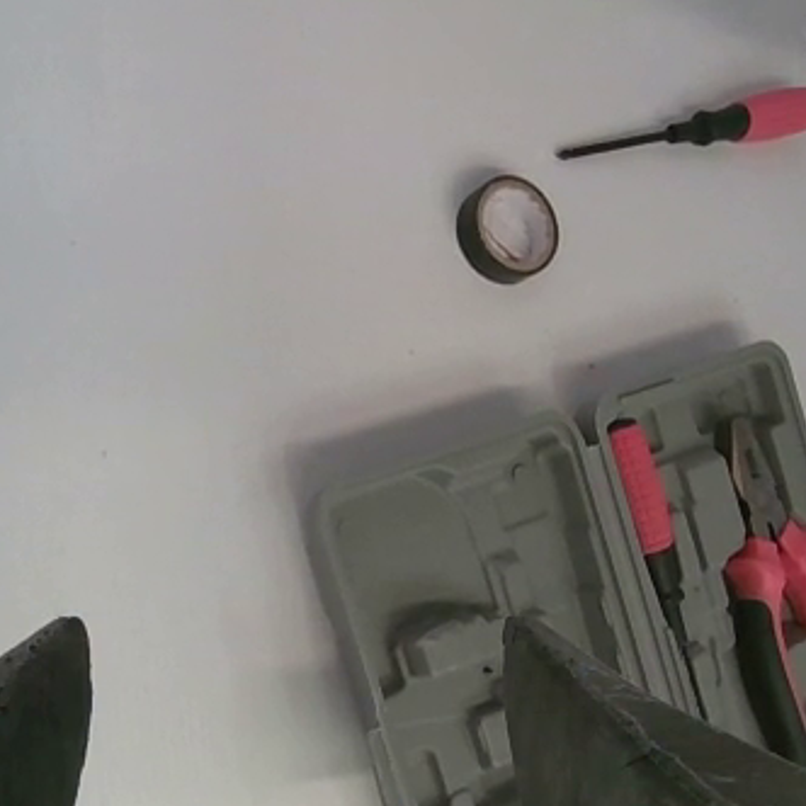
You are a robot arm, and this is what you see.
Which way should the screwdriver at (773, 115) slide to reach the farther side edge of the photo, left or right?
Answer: left
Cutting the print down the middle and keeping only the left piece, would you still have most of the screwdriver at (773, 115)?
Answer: no
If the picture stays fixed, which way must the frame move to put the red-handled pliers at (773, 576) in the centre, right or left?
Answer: right
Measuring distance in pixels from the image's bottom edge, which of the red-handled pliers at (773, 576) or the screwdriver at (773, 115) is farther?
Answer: the screwdriver
